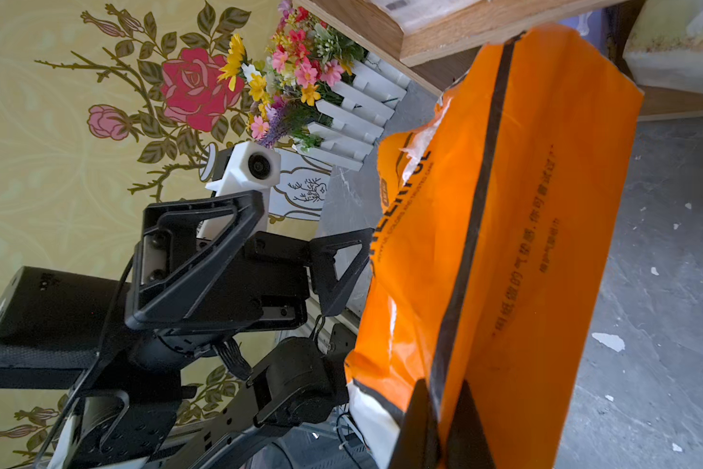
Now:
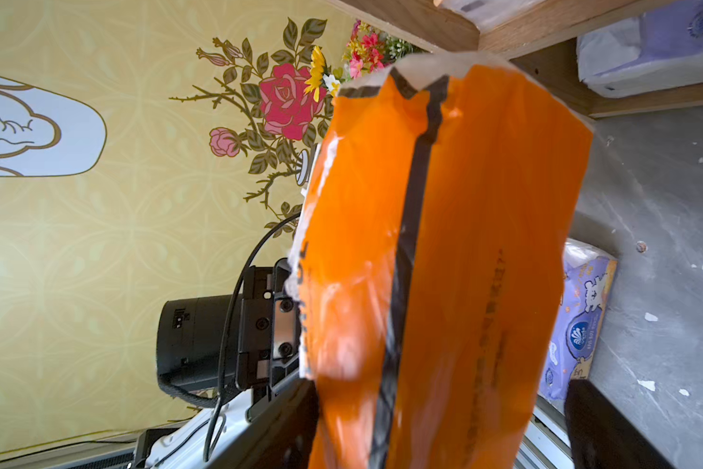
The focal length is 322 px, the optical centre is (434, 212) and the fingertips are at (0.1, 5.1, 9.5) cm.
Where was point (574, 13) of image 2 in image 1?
[481, 23]
